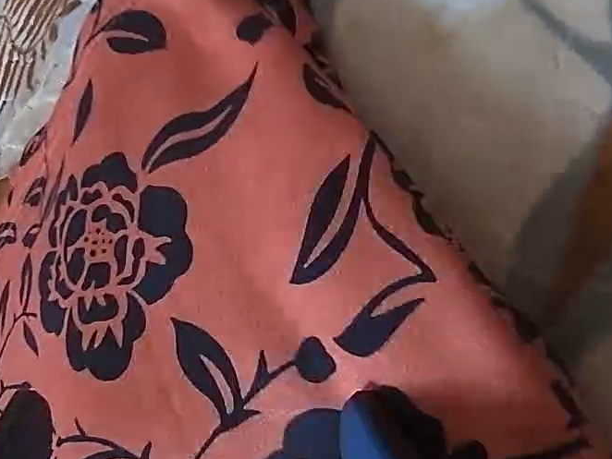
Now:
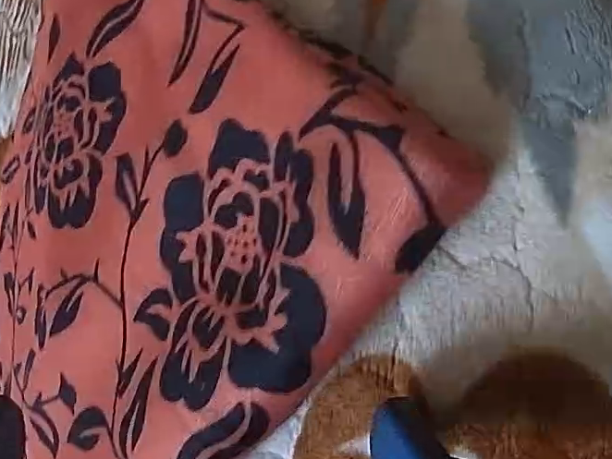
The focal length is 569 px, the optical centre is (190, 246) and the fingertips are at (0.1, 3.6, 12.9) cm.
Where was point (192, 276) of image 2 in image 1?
out of view
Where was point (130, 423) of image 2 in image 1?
out of view
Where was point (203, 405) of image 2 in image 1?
out of view
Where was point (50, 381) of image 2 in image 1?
out of view
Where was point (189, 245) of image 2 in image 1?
out of view
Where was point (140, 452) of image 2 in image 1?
out of view
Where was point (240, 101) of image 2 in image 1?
[417, 371]
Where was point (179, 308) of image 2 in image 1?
out of view
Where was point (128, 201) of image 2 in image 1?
[219, 398]
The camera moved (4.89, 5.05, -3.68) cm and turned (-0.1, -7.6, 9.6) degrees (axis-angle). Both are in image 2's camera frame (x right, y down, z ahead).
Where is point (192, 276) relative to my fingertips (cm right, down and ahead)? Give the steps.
In image 1: out of view, so can't triangulate
Depth ~ 15.4 cm
Right of the camera = (x - centre x) * depth / focal length = (192 - 190) * 15.4 / 569 = 0.1 cm
Down from the camera = (y - centre y) * depth / focal length = (276 - 246) * 15.4 / 569 = 0.8 cm
From the fingertips = (right, down, depth) - fingertips = (0.1, 0.8, 15.4) - (0.1, 3.6, 12.9) = (0.0, -2.8, 2.5) cm
If I closed now, would that point be between the fingertips? no
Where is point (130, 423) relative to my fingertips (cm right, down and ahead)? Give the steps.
In image 1: out of view, so can't triangulate
Depth ~ 16.5 cm
Right of the camera ~ -1.8 cm
Down from the camera ~ 5.3 cm
From the fingertips = (right, down, depth) - fingertips = (-1.8, 5.3, 16.5) - (0.1, 3.6, 12.9) = (-1.9, 1.7, 3.6) cm
If I closed now, would that point be between the fingertips? no
